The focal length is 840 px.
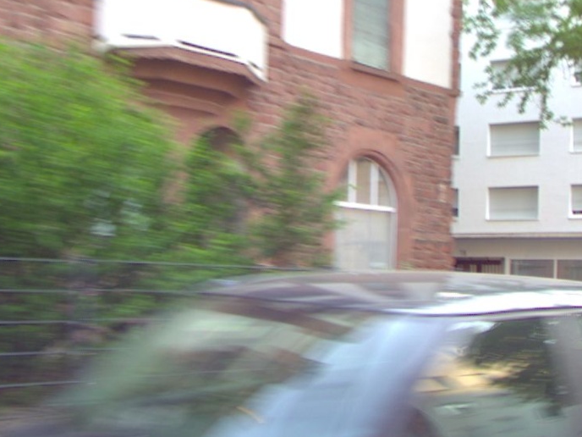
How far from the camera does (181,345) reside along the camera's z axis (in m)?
2.83

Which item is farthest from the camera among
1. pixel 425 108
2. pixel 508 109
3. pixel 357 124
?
pixel 508 109

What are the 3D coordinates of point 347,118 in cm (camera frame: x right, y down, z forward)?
(106, -182, 1647)

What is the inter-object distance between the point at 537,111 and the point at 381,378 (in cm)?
3554

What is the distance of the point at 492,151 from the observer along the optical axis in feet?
126

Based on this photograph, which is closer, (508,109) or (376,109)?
(376,109)

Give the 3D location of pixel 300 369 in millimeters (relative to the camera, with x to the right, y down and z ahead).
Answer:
(38, 636, 3631)

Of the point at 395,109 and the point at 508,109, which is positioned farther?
the point at 508,109

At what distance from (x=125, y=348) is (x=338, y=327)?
3.05 ft

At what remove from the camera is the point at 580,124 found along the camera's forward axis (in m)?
37.2

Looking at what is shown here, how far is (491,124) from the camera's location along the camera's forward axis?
38.7 metres

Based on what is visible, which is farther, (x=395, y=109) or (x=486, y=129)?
(x=486, y=129)

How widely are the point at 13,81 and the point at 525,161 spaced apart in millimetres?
33087

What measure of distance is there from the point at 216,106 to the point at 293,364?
1071 centimetres

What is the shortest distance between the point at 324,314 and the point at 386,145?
14.9 metres

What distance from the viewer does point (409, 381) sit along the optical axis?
421 cm

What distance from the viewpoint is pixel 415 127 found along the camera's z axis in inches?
704

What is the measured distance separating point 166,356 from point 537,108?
36891 mm

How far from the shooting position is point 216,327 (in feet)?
9.17

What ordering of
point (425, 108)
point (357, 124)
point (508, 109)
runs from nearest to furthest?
point (357, 124) < point (425, 108) < point (508, 109)

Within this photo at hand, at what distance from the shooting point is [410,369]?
165 inches

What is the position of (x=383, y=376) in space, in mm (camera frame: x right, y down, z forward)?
(449, 740, 4077)

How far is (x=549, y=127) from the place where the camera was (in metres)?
37.4
